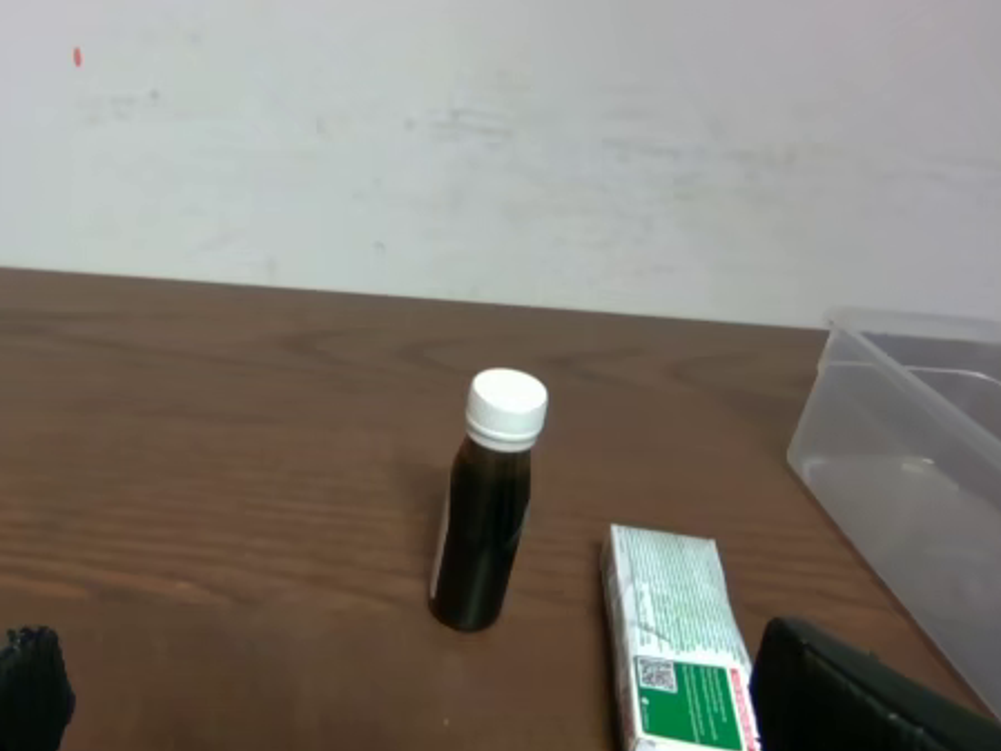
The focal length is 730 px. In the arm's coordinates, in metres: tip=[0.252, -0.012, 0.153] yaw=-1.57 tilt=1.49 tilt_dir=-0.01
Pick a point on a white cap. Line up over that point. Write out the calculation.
White cap: at (509, 393)
Where the gripper would land: below the image
Offset right in the image ≈ 0.050 m
Offset up in the image ≈ 0.170 m
Image right, in the arm's axes = (cos(yaw), sin(yaw)) = (cos(-1.57), sin(-1.57)) = (0.001, -1.000)
Image up, in the arm's axes = (-sin(yaw), cos(yaw)) = (1.000, 0.001)
Move = offset right * image right + offset up * image up = 0.050 * (0.001, -1.000) + 0.170 * (1.000, 0.001) = (0.170, -0.050) m
Goal = tip + move = (0.252, -0.012) + (0.170, -0.050) = (0.422, -0.062) m
Distance to move = sqrt(0.170^2 + (-0.050)^2) = 0.177 m
Lined up to begin with (within 0.02 m)? 0.177 >= 0.02, so no
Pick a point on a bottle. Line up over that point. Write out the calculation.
Bottle: at (489, 489)
Where the gripper would land: below the image
Offset right in the image ≈ 0.048 m
Offset up in the image ≈ 0.160 m
Image right, in the arm's axes = (cos(yaw), sin(yaw)) = (cos(-1.57), sin(-1.57)) = (0.001, -1.000)
Image up, in the arm's axes = (-sin(yaw), cos(yaw)) = (1.000, 0.001)
Move = offset right * image right + offset up * image up = 0.048 * (0.001, -1.000) + 0.160 * (1.000, 0.001) = (0.160, -0.048) m
Goal = tip + move = (0.252, -0.012) + (0.160, -0.048) = (0.412, -0.060) m
Distance to move = sqrt(0.160^2 + (-0.048)^2) = 0.167 m
Lined up to begin with (within 0.02 m)? 0.167 >= 0.02, so no
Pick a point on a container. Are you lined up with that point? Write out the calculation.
Container: at (946, 449)
Where the gripper would land: below the image
Offset right in the image ≈ 0.264 m
Offset up in the image ≈ 0.207 m
Image right, in the arm's axes = (cos(yaw), sin(yaw)) = (cos(-1.57), sin(-1.57)) = (0.001, -1.000)
Image up, in the arm's axes = (-sin(yaw), cos(yaw)) = (1.000, 0.001)
Move = offset right * image right + offset up * image up = 0.264 * (0.001, -1.000) + 0.207 * (1.000, 0.001) = (0.207, -0.264) m
Goal = tip + move = (0.252, -0.012) + (0.207, -0.264) = (0.459, -0.276) m
Distance to move = sqrt(0.207^2 + (-0.264)^2) = 0.335 m
Lined up (within 0.02 m)? 0.335 >= 0.02, so no
